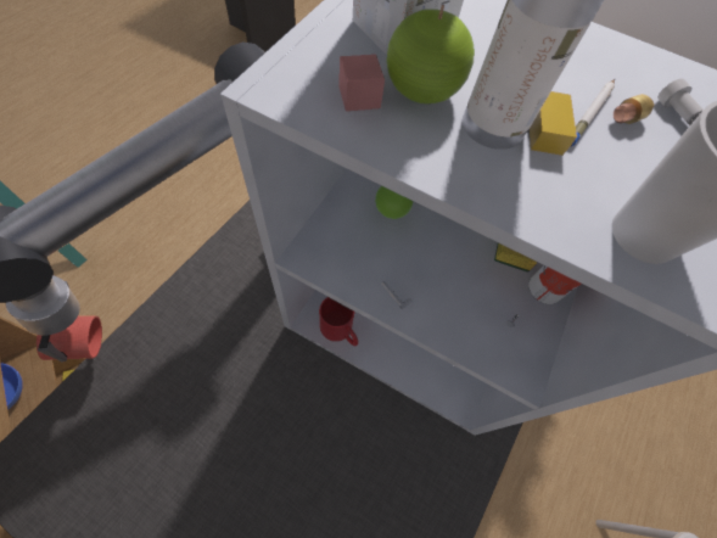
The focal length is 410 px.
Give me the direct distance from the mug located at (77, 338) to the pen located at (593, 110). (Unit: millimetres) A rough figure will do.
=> The pen located at (593, 110) lies at a distance from the mug located at (77, 338) of about 840 millimeters.
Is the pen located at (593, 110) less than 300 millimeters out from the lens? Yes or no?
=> No.
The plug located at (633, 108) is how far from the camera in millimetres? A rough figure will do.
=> The plug located at (633, 108) sits 360 millimeters from the camera.
